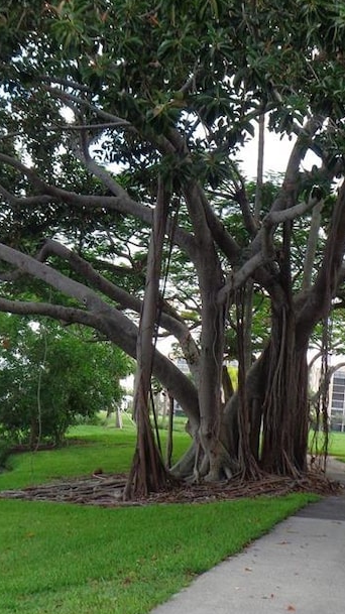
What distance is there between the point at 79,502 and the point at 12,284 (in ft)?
20.6

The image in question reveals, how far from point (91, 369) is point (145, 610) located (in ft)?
70.0

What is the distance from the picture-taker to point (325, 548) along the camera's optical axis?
923cm

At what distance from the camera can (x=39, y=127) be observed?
13019 millimetres

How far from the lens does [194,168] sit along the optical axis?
9405 mm

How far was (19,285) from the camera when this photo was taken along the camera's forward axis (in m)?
17.8

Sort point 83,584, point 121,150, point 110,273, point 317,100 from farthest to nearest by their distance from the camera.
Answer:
point 110,273, point 121,150, point 317,100, point 83,584

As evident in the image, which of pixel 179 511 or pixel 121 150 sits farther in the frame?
pixel 121 150

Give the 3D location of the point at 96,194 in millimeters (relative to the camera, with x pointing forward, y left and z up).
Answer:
(15845, 1369, 2033)

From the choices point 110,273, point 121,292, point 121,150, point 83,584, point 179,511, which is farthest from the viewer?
point 110,273

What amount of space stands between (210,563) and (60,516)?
13.3ft

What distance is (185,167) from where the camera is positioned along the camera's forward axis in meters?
9.46

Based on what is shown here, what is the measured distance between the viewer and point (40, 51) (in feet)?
29.8

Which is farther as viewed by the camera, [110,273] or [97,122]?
[110,273]

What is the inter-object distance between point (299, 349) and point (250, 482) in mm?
2420

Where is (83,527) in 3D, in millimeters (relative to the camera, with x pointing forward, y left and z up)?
(10254, 1021, -2518)

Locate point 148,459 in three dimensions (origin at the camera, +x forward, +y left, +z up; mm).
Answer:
(13445, 357, -2281)

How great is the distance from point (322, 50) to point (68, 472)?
13749 millimetres

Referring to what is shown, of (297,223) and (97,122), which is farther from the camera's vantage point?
(297,223)

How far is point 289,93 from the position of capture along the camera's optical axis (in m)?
8.38

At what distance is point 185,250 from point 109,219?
193 centimetres

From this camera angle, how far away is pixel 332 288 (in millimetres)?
14115

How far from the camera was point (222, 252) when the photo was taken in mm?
15519
